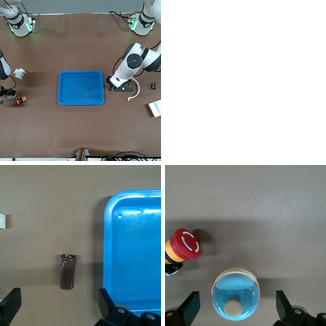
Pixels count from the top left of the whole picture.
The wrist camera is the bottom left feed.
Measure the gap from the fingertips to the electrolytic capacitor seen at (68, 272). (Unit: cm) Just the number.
7.7
